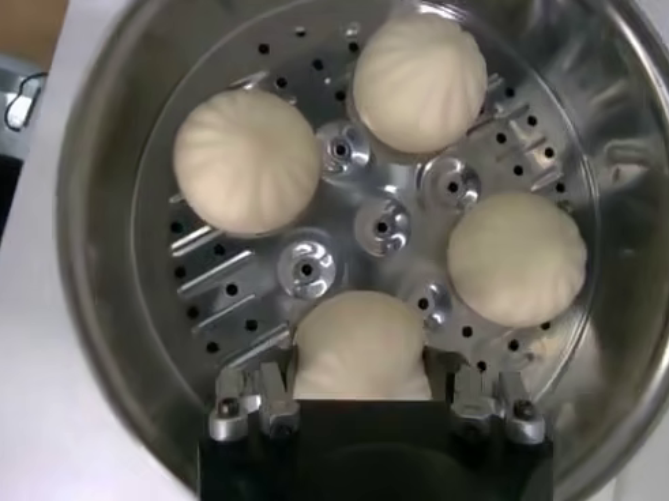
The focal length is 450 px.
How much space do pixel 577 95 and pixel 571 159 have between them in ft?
0.114

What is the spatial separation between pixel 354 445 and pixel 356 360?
81 millimetres

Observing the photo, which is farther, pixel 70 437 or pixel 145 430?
pixel 70 437

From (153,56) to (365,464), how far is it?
196mm

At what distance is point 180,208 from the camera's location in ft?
0.812

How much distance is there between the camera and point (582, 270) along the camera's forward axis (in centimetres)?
22.9

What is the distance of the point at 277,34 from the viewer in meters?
0.252

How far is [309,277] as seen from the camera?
0.248 metres

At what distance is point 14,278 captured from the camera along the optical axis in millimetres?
378

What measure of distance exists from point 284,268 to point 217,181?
0.199ft

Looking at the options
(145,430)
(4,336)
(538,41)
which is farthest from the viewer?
(4,336)

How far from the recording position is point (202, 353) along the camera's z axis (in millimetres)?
246

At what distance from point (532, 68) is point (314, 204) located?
14.8cm

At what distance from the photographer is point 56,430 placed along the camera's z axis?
1.228 feet

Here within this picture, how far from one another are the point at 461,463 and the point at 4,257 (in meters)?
0.406

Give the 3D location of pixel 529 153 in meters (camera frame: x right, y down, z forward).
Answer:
(0.113, -0.056, 0.255)

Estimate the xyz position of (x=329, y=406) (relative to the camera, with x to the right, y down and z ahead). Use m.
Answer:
(-0.002, 0.056, 0.160)

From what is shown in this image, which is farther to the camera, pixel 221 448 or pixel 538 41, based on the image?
pixel 538 41

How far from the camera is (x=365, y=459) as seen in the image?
13.2cm

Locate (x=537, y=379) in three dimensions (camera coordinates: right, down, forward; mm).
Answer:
(112, 71, 242)

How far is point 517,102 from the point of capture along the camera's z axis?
0.255 metres

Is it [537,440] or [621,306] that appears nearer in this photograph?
[537,440]

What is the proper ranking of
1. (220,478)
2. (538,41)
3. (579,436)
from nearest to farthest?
(220,478)
(579,436)
(538,41)
